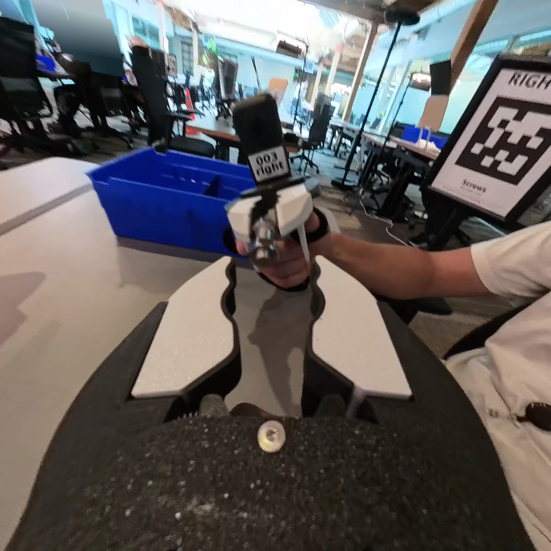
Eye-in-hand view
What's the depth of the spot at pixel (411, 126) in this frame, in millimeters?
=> 2528
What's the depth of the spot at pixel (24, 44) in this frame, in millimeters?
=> 1831
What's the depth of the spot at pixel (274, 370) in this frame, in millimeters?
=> 256
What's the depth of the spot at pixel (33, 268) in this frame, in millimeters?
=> 303
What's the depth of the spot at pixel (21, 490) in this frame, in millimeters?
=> 154
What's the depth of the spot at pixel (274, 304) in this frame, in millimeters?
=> 336
